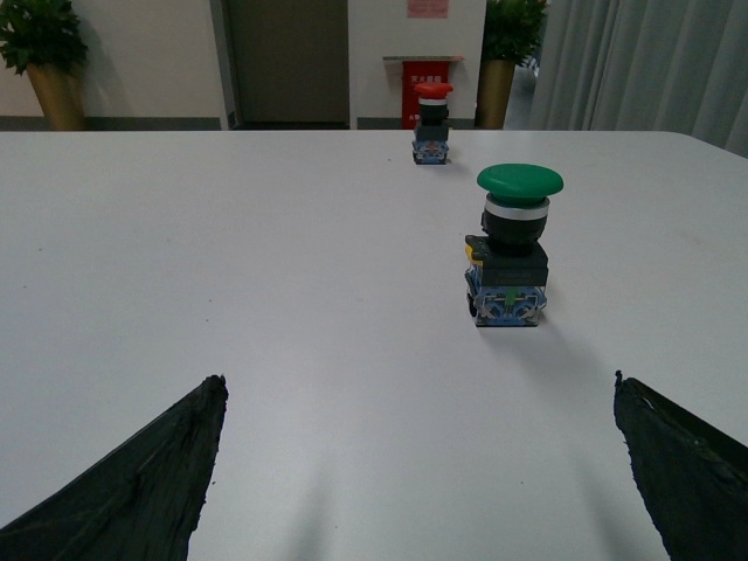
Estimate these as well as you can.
[request] Find the depth of the green button. I need it in cm. Use a full sentence.
[reply] Along the camera's viewing axis, the green button is 20.3 cm out.
[request] Determine whether the green button is wider than 7 cm.
[reply] no
